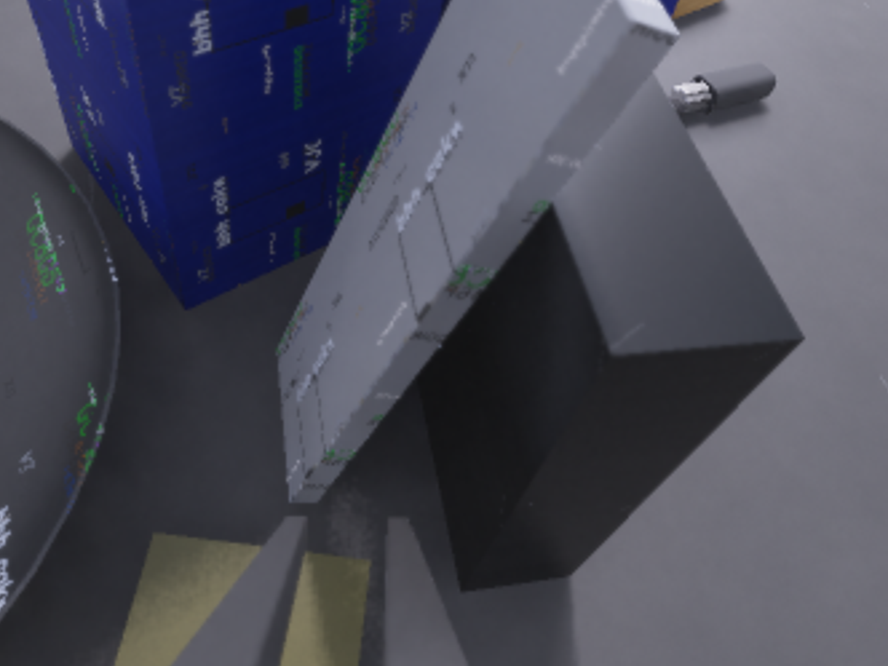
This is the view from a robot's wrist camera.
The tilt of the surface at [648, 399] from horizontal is 90 degrees.
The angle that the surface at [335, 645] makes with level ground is 0 degrees.
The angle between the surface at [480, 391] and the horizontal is 90 degrees.
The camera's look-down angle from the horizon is 54 degrees.
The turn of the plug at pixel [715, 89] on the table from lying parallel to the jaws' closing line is 26 degrees.
